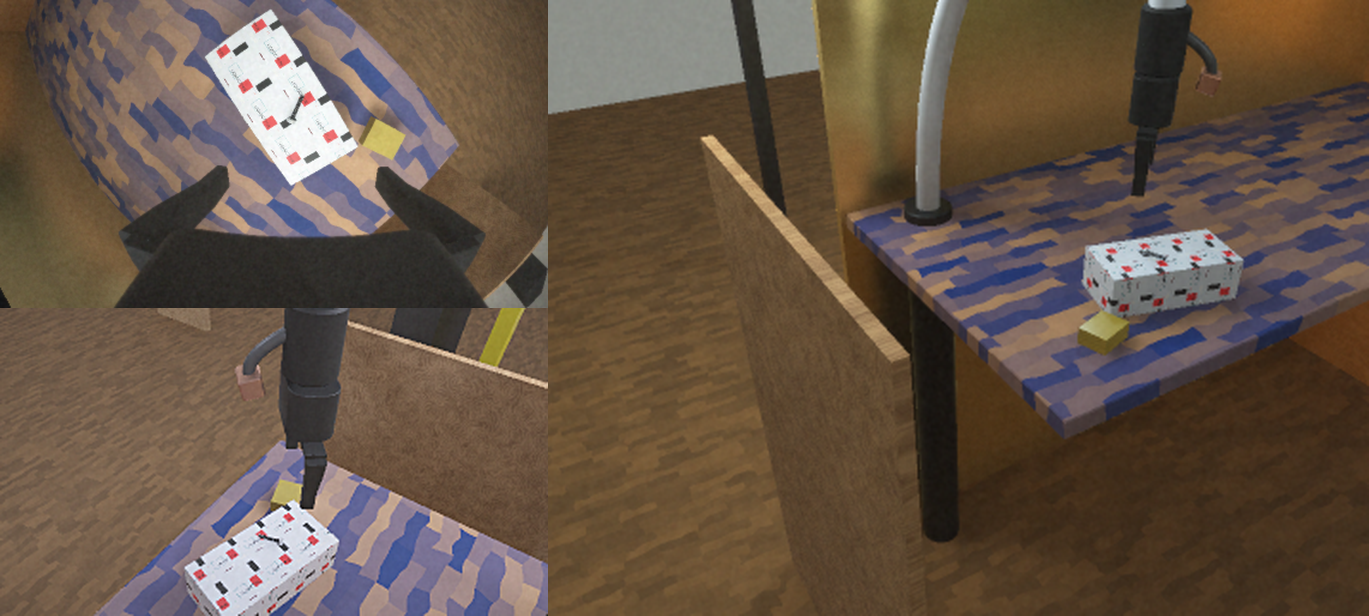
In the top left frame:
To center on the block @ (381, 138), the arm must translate right.
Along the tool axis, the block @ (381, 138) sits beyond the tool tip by 16.8 cm.
